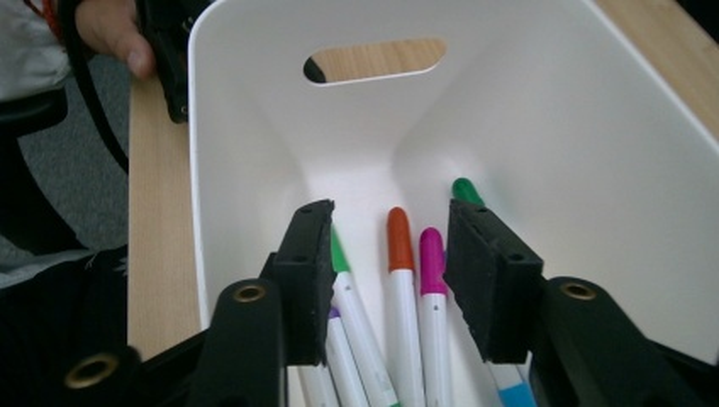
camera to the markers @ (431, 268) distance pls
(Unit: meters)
Depth: 0.235 m.
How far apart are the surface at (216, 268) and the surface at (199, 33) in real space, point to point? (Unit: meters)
0.094 m
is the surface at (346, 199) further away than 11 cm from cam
yes
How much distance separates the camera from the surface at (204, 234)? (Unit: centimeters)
It's about 10.6 cm away.
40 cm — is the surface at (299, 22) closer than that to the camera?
yes
